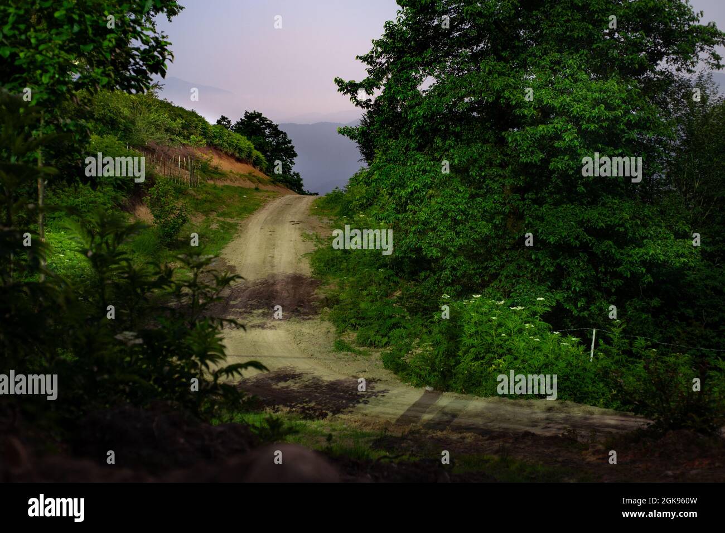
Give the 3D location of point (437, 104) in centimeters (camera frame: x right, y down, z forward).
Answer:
(244, -526, 1539)

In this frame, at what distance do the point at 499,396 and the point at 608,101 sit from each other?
936 centimetres

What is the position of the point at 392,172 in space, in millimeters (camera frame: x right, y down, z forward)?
(1085, -3346, 16891)

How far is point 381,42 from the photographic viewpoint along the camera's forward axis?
56.2 feet

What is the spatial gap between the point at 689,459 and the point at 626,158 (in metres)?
11.0

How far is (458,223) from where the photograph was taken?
15578 mm

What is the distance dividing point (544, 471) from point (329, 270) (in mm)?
17455

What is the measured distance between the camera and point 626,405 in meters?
10.5

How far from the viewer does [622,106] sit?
14023mm

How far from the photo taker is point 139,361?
14.0ft

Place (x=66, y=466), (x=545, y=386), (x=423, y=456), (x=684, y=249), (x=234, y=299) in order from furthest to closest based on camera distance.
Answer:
(x=234, y=299), (x=684, y=249), (x=545, y=386), (x=423, y=456), (x=66, y=466)

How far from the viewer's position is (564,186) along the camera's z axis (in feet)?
50.8

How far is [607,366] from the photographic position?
11484 mm

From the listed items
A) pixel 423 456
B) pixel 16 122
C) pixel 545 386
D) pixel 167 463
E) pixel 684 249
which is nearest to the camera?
pixel 167 463

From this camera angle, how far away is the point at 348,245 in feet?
83.5

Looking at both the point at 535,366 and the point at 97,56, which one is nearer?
the point at 97,56

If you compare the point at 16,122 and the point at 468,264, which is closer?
the point at 16,122

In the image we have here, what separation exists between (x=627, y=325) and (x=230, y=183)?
3427cm

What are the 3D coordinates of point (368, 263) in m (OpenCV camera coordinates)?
(0.28, -0.13, 22.27)

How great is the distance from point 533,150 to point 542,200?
2087 mm

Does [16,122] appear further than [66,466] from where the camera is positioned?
Yes

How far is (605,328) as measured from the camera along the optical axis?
56.8 feet

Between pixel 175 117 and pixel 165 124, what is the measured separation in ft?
31.4
